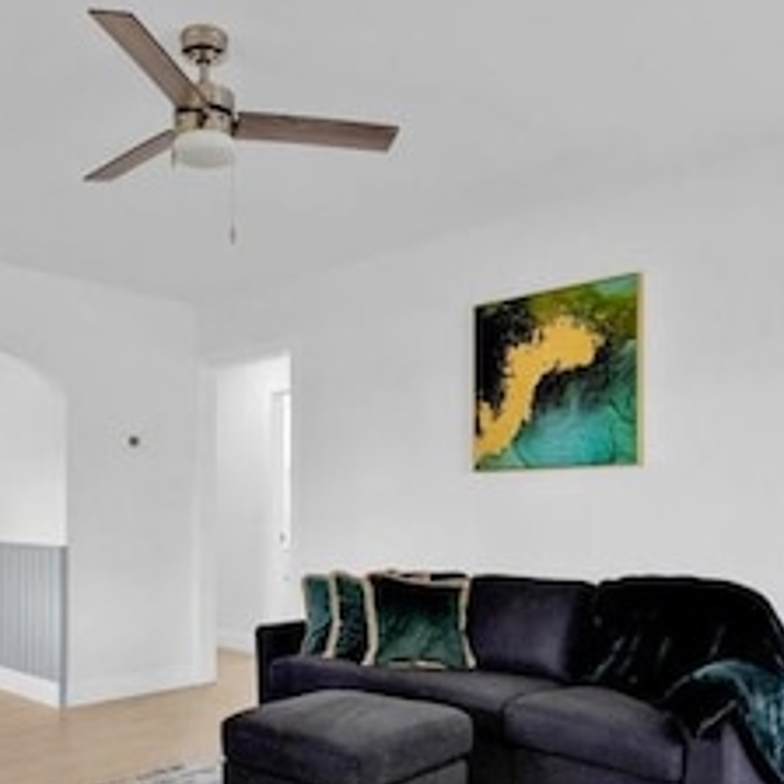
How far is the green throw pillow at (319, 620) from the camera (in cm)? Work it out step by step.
Endpoints: (317, 572), (319, 657)
Real size ≈ 40.1 cm
Size in pixels = √((319 - 317)² + (657 - 572)²) = 85 px
Focal length ≈ 900 px
Depth = focal length × real size / size in pixels = 900 × 40.1 / 85 = 424.6 cm
